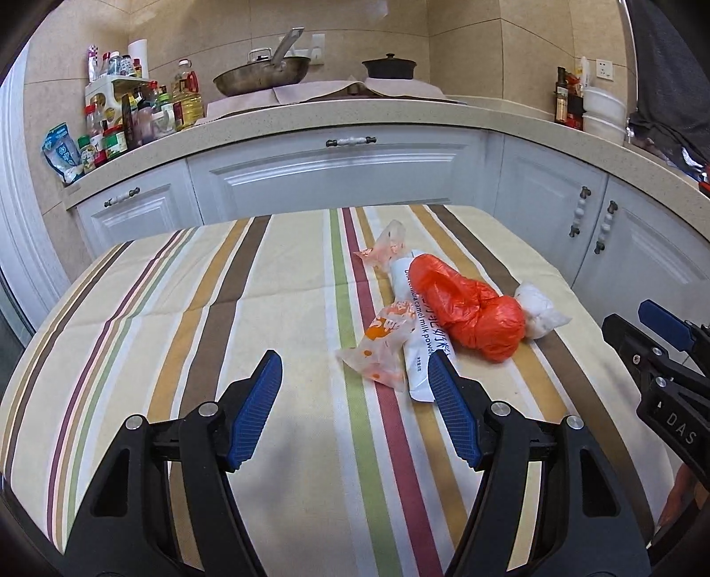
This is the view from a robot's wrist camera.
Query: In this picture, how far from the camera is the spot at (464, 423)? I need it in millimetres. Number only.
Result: 74
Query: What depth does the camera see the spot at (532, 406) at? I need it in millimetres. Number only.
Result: 148
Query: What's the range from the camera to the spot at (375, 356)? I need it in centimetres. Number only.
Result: 15.4
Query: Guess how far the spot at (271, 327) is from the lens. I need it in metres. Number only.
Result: 0.223
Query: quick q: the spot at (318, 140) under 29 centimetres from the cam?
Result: no
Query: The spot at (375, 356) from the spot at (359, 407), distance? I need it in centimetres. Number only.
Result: 3.9
